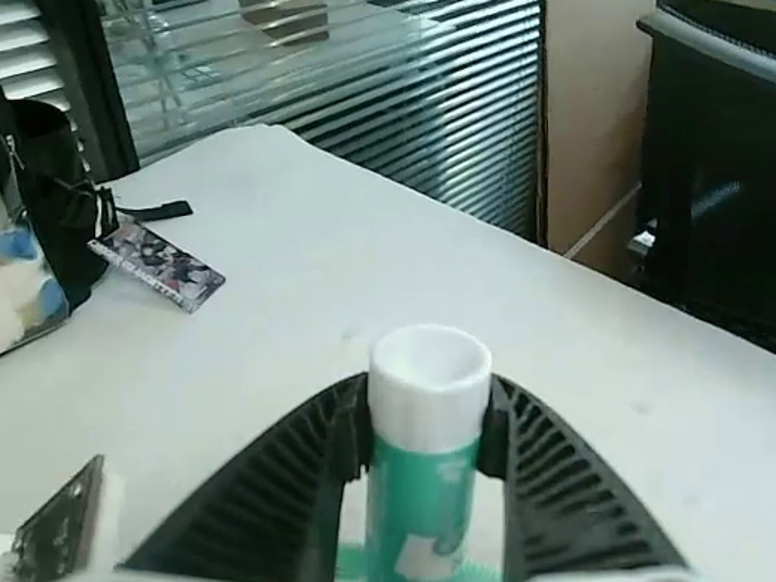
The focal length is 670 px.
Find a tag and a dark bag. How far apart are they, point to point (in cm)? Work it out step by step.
Tag: pixel (161, 265), depth ≈ 55.6 cm
Dark bag: pixel (14, 215), depth ≈ 46.5 cm
Offset in the image plane ≈ 7.1 cm
Depth offset = 55.6 - 46.5 = 9.1 cm
Straight-line distance = sqrt(offset in the image plane^2 + depth offset^2) = sqrt(7.1^2 + 9.1^2) = 11.5 cm
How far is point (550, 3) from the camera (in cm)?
111.4
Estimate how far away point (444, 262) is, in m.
0.60
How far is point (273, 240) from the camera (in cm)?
62.5
